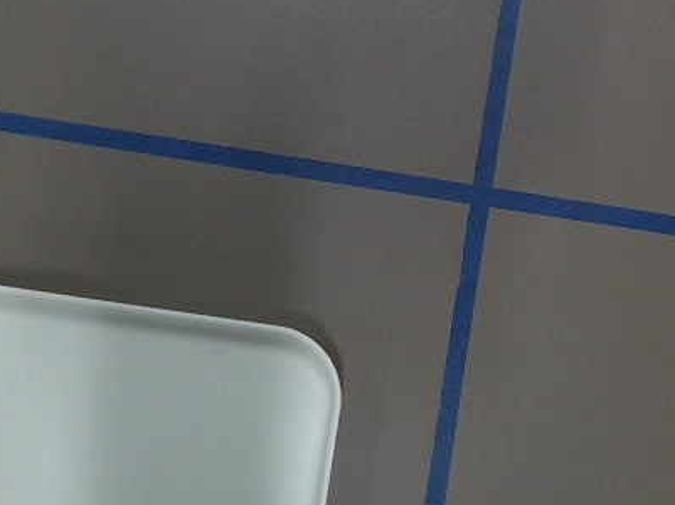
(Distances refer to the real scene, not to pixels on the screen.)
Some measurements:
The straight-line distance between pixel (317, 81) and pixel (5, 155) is 16 cm.
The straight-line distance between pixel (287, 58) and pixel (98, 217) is 13 cm.
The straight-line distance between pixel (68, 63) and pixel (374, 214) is 17 cm.
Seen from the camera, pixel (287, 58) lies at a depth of 40 cm.
